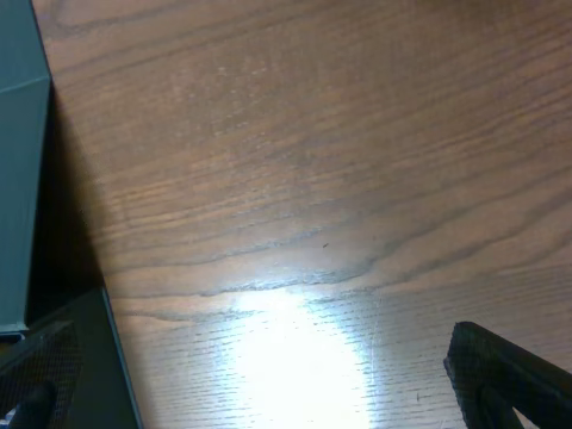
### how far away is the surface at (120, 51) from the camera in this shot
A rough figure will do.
0.27 metres

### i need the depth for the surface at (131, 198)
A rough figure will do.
0.28 metres

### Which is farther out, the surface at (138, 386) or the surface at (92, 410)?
the surface at (138, 386)

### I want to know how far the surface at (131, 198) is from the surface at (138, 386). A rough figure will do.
0.16 metres

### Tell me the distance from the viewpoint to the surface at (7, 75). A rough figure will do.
0.28 metres

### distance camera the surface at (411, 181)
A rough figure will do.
0.25 metres

